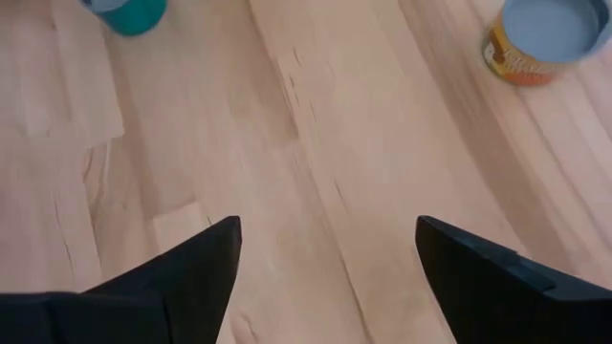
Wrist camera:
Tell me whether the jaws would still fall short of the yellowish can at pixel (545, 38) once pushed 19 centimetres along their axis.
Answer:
no
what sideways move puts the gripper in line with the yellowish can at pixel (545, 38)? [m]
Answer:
right: 0.149 metres
